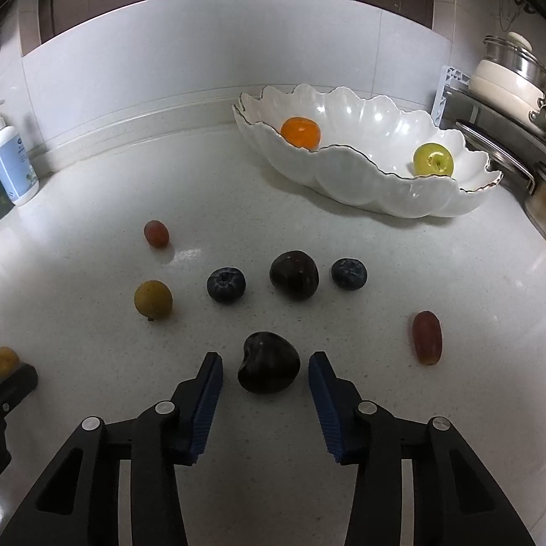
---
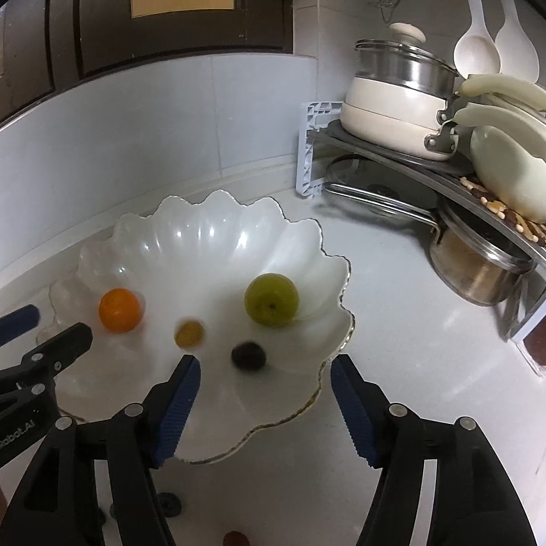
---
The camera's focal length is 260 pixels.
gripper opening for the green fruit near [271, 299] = 4.7 cm
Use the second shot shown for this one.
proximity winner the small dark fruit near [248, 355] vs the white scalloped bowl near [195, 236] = the small dark fruit
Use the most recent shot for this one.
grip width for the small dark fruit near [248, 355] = 2.9 cm
